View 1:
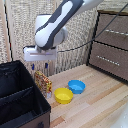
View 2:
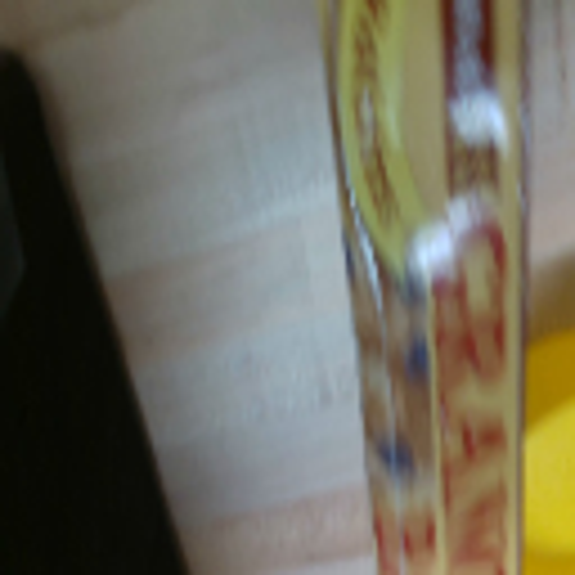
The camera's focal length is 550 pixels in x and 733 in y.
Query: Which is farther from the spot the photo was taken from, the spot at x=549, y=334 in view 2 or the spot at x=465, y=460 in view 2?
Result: The spot at x=549, y=334 in view 2
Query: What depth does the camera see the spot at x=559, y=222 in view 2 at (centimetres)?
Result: Approximately 24.7 cm
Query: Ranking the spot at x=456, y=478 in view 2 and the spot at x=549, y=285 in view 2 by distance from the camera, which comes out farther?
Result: The spot at x=549, y=285 in view 2
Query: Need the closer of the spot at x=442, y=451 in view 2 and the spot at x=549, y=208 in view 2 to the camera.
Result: The spot at x=442, y=451 in view 2
